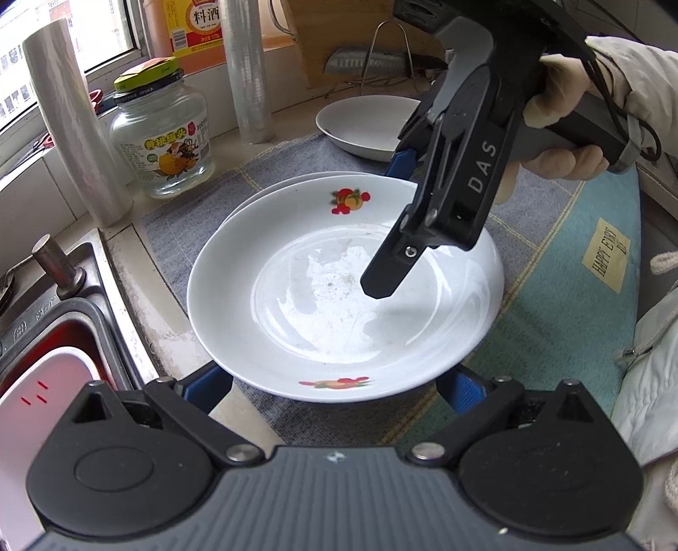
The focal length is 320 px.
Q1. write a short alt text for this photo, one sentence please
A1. black grippers reach around a white plate on a kitchen counter next to a sink.

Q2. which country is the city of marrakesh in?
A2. morocco

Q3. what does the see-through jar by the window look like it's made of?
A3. clear glass

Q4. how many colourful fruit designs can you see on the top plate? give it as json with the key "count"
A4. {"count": 2}

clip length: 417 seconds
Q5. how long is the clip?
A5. 417 seconds

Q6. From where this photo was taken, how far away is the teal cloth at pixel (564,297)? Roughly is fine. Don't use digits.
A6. Two hundred twenty millimetres.

